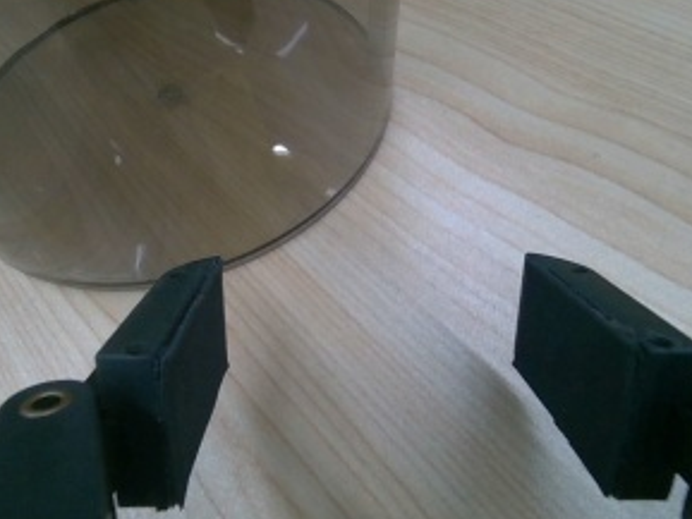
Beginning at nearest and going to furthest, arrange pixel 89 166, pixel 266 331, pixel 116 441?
pixel 116 441 < pixel 89 166 < pixel 266 331

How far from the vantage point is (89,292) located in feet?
0.432

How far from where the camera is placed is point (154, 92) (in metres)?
0.087

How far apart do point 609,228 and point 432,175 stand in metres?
0.047

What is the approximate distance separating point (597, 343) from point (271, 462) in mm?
68

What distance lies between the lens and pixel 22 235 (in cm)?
11.1

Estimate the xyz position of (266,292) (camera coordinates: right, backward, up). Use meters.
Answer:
(-0.020, -0.129, -0.008)

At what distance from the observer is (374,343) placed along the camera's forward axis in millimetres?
120

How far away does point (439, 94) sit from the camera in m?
0.162

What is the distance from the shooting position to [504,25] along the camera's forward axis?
7.02 inches

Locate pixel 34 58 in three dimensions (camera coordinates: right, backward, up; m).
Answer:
(-0.046, -0.074, 0.030)

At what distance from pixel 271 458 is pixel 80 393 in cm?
5.7

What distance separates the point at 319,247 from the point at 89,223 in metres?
0.055

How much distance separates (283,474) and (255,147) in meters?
0.068

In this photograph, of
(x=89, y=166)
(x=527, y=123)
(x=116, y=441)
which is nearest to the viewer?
(x=116, y=441)

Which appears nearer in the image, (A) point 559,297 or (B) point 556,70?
(A) point 559,297

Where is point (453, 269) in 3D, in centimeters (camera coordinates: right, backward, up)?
(2.6, -12.9, -0.2)

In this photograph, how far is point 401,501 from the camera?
10.3 cm

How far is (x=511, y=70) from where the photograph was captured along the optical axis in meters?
0.166

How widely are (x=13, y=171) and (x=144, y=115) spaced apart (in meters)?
0.027

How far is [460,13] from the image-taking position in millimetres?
184

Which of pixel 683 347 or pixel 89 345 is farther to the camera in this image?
pixel 89 345

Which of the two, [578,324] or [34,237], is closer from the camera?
[578,324]
